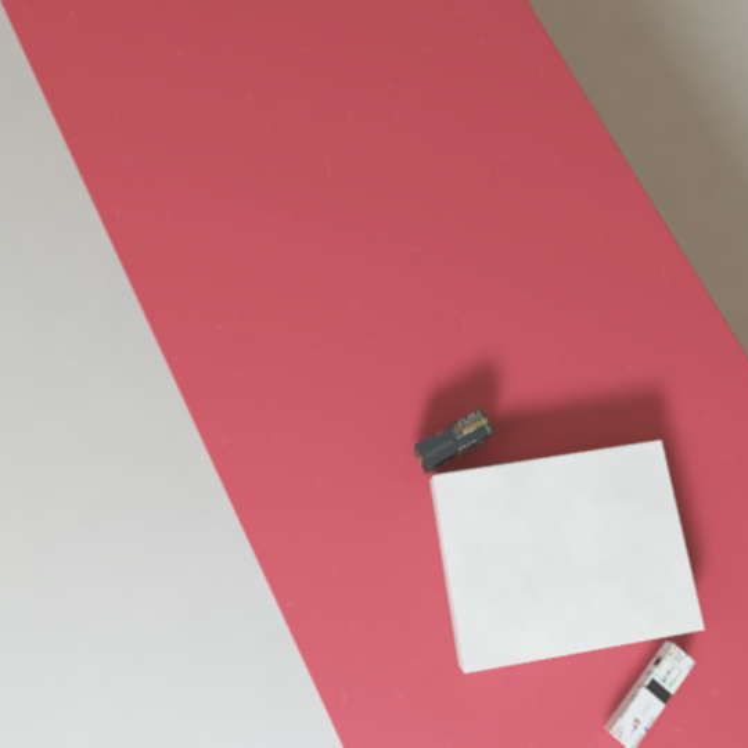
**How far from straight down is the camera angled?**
14 degrees

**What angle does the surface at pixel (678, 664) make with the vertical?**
90 degrees

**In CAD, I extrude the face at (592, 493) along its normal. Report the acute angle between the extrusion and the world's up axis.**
0 degrees

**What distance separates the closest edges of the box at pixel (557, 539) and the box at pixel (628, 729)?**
11 millimetres

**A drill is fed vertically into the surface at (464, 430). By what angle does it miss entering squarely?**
0 degrees

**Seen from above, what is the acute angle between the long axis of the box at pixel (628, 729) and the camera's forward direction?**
45 degrees

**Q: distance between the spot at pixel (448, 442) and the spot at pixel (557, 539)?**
129 millimetres

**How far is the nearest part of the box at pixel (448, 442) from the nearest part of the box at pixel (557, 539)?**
8 millimetres

